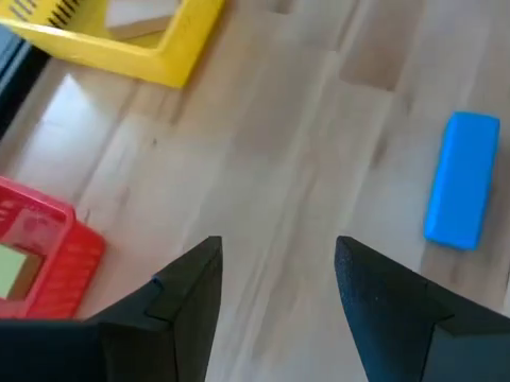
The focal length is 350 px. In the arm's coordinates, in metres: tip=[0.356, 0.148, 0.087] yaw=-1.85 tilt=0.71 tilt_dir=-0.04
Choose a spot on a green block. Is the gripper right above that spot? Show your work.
Green block: at (3, 270)
Spot straight below the gripper: (306, 281)
Gap right in the picture ~ -0.193 m
Gap up in the picture ~ 0.009 m
Picture right, in the arm's axes = (cos(yaw), sin(yaw)) = (cos(-1.85), sin(-1.85)) = (-0.276, -0.961)
Picture up, in the arm's axes = (-sin(yaw), cos(yaw)) = (0.961, -0.276)
Move = gap right * picture right + gap up * picture up = -0.193 * (-0.276, -0.961) + 0.009 * (0.961, -0.276) = (0.062, 0.183) m
New position = tip + move = (0.356, 0.148) + (0.062, 0.183) = (0.418, 0.331) m
Length of the move = sqrt(0.062**2 + 0.183**2) = 0.193 m
Lined up (within 0.02 m)? 0.193 >= 0.02, so no
